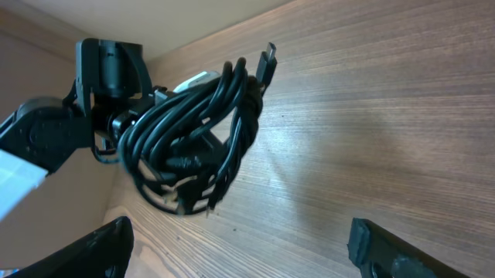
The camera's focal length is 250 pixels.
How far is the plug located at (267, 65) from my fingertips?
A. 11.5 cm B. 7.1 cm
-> A
